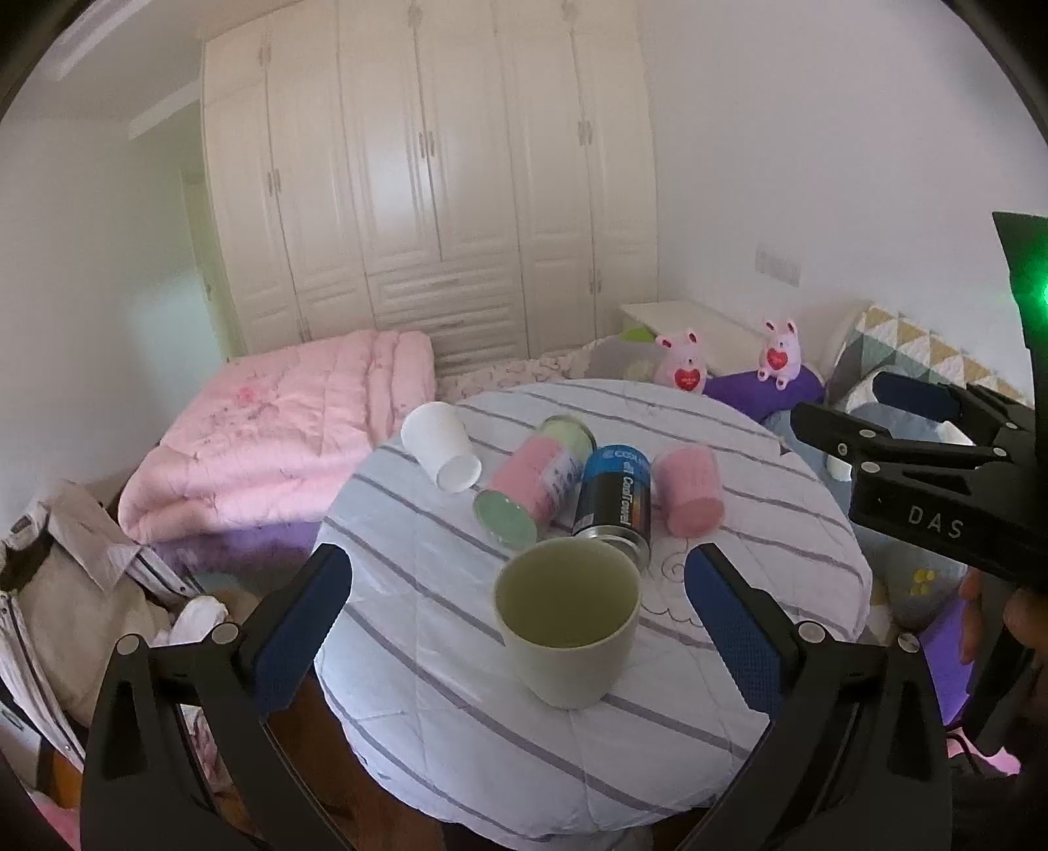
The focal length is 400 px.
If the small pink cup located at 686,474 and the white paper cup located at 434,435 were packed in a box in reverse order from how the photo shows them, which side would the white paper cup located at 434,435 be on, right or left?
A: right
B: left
A: right
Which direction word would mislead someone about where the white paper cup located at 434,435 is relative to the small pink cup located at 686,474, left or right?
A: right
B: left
A: right
